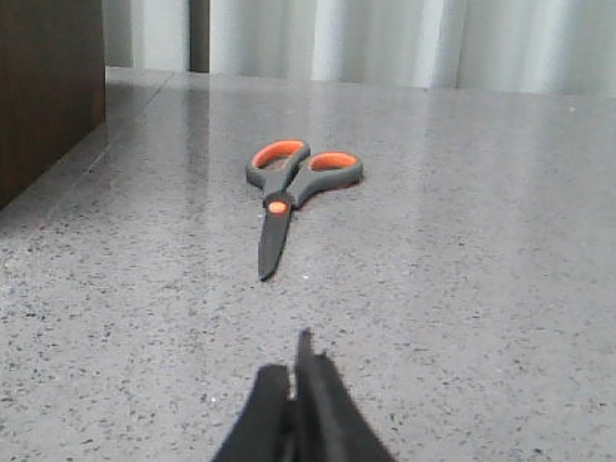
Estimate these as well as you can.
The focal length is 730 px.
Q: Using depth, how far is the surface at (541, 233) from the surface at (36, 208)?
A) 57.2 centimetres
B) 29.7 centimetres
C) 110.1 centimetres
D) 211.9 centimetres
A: B)
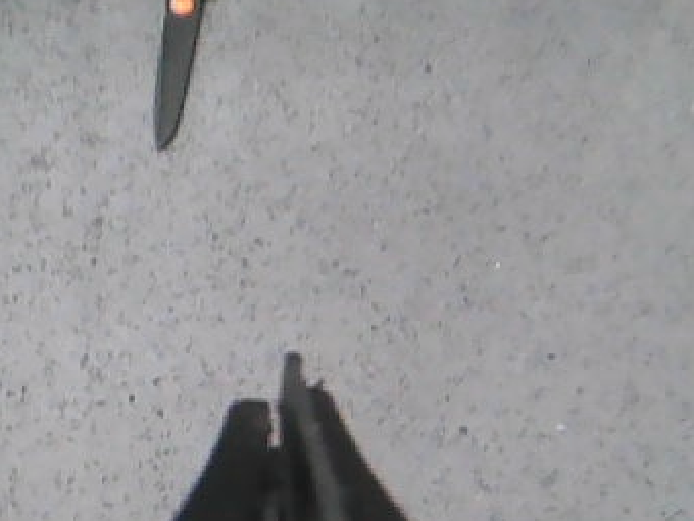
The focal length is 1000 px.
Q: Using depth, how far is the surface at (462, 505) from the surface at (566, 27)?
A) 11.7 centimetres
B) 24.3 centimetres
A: B)
